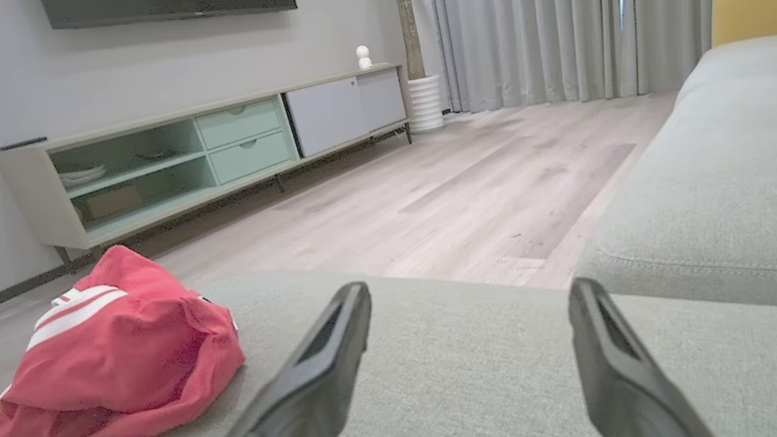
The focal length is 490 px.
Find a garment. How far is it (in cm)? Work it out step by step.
Pixel: (113, 356)
Edges: (29, 339), (171, 429)
Span in the image = sqrt((171 - 29)^2 + (429 - 339)^2) = 168 px
Real span ≈ 9.7 cm
Distance from the camera = focal length * real span / span in the image = 490 * 9.7 / 168 = 28.3 cm
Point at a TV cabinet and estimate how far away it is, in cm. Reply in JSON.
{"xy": [202, 147], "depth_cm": 194.7}
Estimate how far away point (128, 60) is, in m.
1.96
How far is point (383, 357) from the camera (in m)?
0.35
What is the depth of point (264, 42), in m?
2.51
